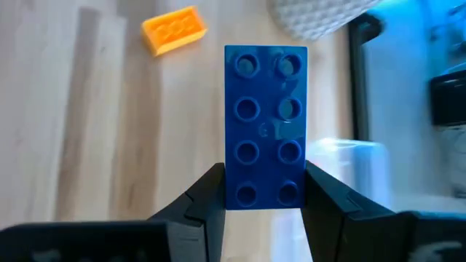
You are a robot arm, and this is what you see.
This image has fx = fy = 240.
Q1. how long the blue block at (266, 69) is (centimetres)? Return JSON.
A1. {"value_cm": 6.3}

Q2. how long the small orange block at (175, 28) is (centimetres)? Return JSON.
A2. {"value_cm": 7.0}

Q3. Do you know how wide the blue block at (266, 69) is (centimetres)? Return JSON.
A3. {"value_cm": 3.1}

